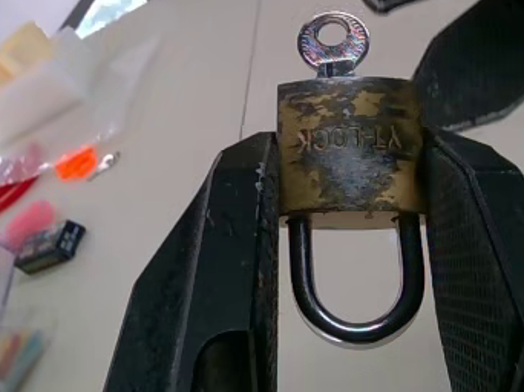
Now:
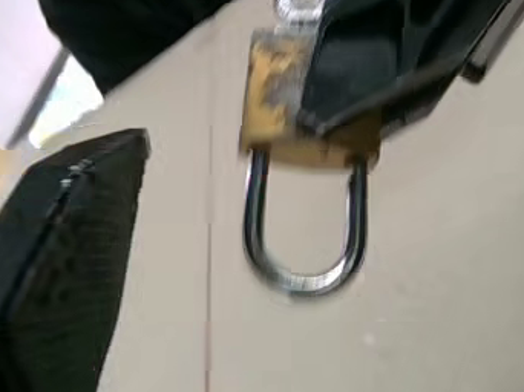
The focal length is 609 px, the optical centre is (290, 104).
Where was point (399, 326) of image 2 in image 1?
hidden
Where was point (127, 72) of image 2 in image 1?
out of view
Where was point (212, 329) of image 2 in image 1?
hidden
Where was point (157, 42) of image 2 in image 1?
out of view
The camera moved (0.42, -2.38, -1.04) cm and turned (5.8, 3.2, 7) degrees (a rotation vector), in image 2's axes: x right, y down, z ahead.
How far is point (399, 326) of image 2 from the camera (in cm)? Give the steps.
Match in image 1: hidden, so can't triangulate
Estimated depth ≈ 26.7 cm
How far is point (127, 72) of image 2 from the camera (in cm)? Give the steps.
Match in image 1: out of view, so can't triangulate
Estimated depth ≈ 84.4 cm
